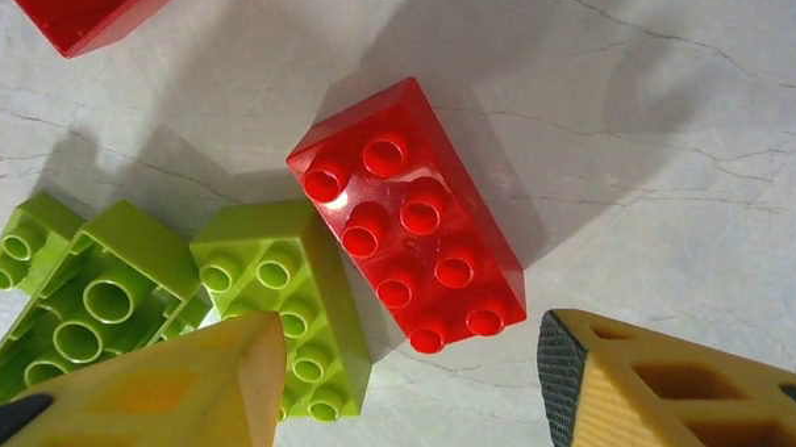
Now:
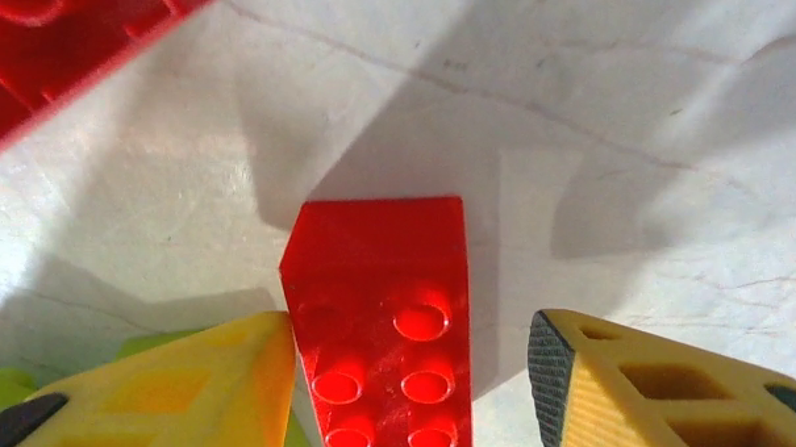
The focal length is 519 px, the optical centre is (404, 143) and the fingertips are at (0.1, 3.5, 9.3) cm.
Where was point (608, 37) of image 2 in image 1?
out of view
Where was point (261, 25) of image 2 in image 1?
out of view
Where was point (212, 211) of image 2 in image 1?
[286, 83]
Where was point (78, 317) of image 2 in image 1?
[174, 186]
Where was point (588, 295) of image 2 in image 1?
[598, 166]
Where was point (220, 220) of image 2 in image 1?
[291, 92]
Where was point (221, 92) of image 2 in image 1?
out of view
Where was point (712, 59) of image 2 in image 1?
out of view
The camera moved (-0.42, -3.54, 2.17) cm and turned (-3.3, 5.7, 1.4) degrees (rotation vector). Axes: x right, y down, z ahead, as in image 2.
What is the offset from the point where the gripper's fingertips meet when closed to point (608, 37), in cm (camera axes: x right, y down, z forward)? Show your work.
In image 1: out of view, so can't triangulate
Depth ≈ 8.4 cm
Right of the camera = (x − centre x) × depth / focal length = (608 − 404) × 8.4 / 519 = 3.3 cm
Down from the camera = (y − centre y) × depth / focal length = (37 − 143) × 8.4 / 519 = -1.7 cm
Offset = (right, down, depth) − fingertips = (3.3, -1.7, 8.4) − (0.1, 3.5, 9.3) = (3.2, -5.2, -0.9) cm
Is that point where the fingertips would close? no
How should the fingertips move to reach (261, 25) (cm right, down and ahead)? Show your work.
In image 1: out of view, so can't triangulate
Depth ≈ 8.6 cm
Right of the camera = (x − centre x) × depth / focal length = (261 − 404) × 8.6 / 519 = -2.4 cm
Down from the camera = (y − centre y) × depth / focal length = (25 − 143) × 8.6 / 519 = -2.0 cm
Offset = (right, down, depth) − fingertips = (-2.4, -2.0, 8.6) − (0.1, 3.5, 9.3) = (-2.5, -5.5, -0.7) cm
Is that point where the fingertips would close? no
